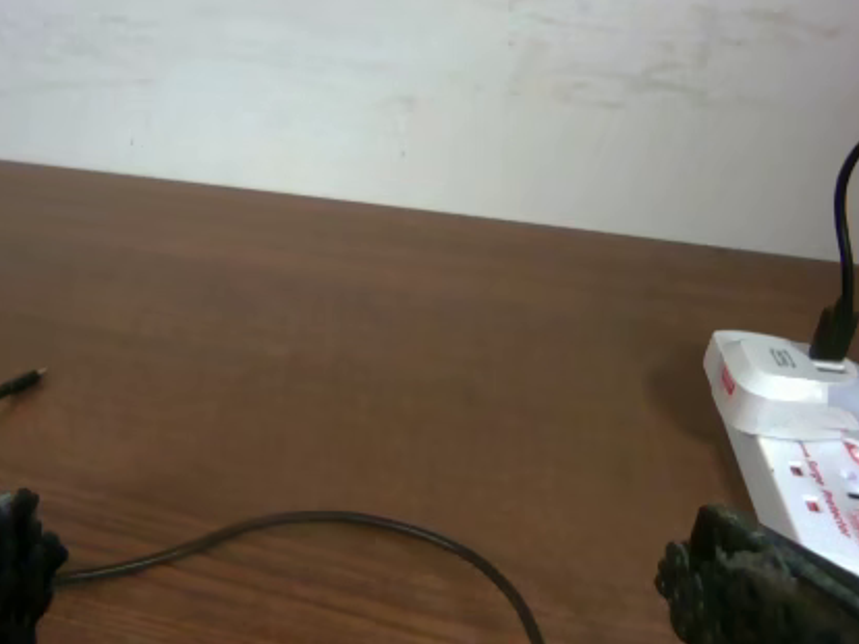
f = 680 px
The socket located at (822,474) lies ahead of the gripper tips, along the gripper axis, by 17.6 cm.
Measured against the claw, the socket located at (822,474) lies right.
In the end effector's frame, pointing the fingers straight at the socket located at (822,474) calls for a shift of 21.0 cm right and 13.8 cm down.
